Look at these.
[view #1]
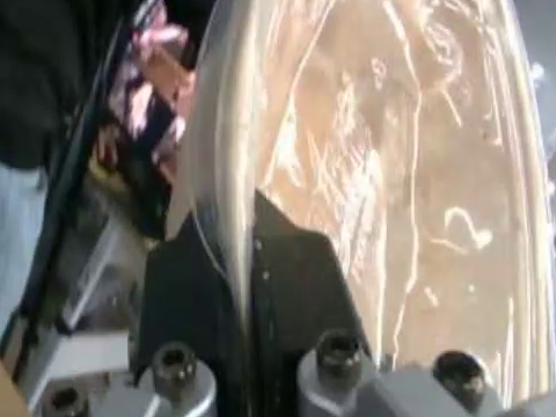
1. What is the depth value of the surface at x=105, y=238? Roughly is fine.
It's about 1480 mm away.
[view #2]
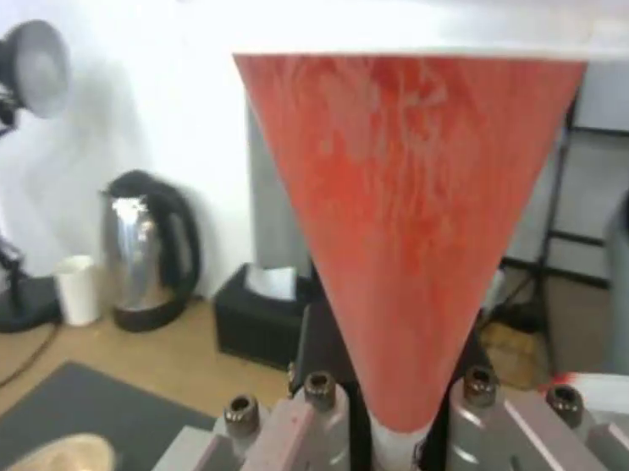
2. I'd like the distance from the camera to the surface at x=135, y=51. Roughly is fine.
Approximately 856 mm.
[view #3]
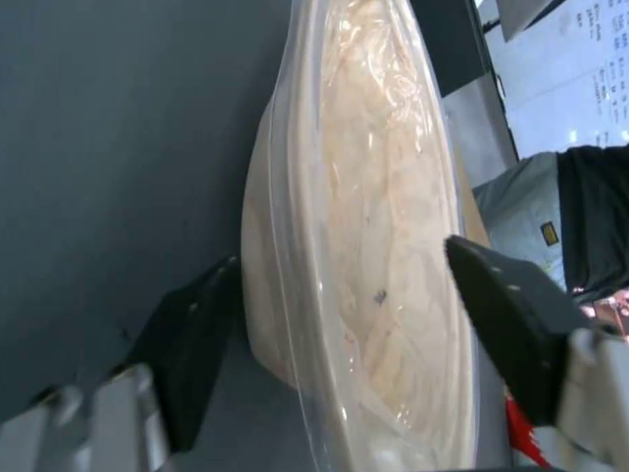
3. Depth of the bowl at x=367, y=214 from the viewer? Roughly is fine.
Looks like 177 mm.
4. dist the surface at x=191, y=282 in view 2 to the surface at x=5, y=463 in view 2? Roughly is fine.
367 mm
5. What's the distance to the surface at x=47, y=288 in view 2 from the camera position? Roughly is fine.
The surface at x=47, y=288 in view 2 sits about 963 mm away.
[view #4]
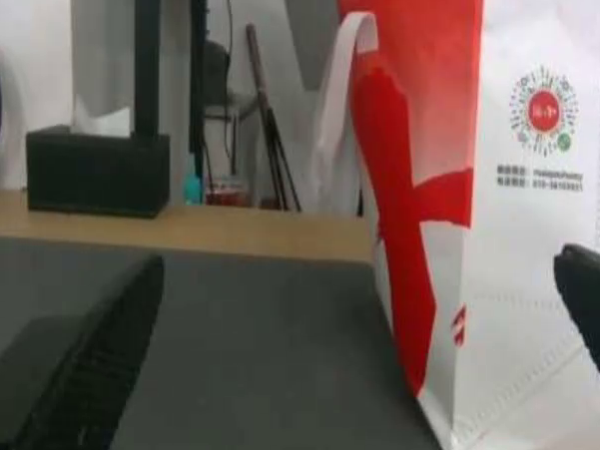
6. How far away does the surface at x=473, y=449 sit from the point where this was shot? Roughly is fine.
Close to 342 mm.
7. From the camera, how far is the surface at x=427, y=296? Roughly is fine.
Estimated at 357 mm.
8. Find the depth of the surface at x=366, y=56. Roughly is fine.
The camera is 382 mm from the surface at x=366, y=56.
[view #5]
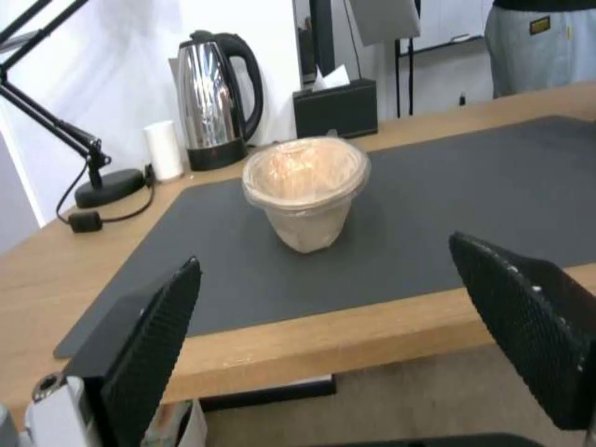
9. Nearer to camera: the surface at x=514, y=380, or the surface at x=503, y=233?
The surface at x=503, y=233 sits closer.
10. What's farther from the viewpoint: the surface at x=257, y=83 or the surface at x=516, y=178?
My answer is the surface at x=257, y=83.
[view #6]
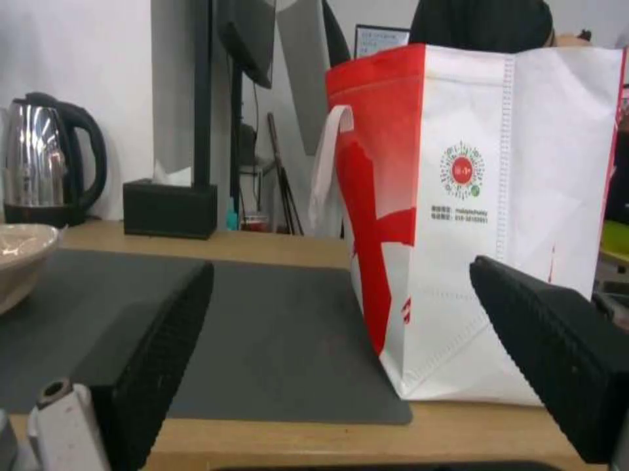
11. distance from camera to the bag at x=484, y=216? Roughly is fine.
Roughly 327 mm.
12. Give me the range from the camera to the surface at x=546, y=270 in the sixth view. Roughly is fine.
I'd say 325 mm.
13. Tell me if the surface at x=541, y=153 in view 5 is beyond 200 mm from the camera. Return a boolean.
true
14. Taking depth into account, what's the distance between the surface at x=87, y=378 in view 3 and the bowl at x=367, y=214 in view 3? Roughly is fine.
131 mm or so.
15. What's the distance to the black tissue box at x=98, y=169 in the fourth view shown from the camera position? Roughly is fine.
It's roughly 792 mm from the lens.
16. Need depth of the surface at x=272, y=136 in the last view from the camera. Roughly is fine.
About 2818 mm.
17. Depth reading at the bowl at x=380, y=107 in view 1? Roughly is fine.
Roughly 201 mm.
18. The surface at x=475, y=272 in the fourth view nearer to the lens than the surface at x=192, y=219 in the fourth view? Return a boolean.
true
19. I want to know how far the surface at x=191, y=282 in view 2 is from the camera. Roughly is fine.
I'd say 888 mm.
